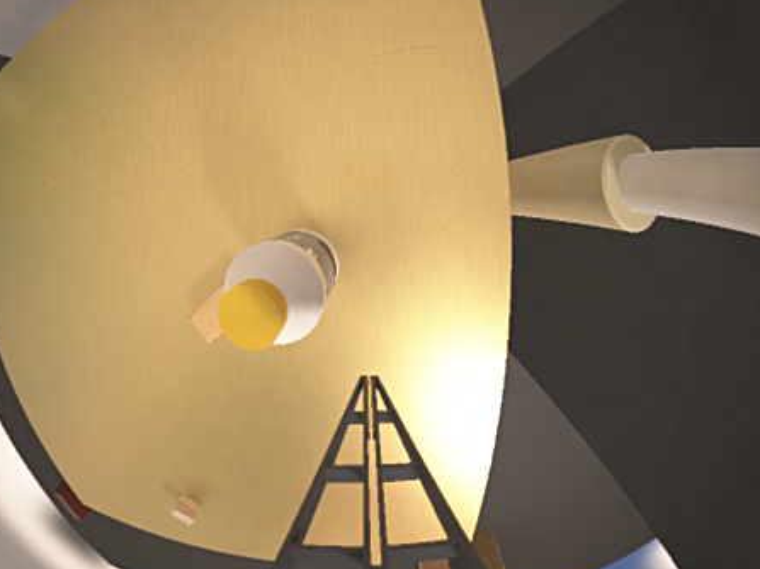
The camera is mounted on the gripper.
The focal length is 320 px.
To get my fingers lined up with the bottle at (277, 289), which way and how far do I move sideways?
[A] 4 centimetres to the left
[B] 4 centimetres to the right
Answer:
[A]
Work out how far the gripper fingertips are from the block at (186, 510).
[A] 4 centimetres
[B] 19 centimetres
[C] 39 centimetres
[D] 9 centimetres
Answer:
[C]
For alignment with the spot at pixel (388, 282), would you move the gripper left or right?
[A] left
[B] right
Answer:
[B]
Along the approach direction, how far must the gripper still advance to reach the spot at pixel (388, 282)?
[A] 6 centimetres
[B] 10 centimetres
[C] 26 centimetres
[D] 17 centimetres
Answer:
[B]
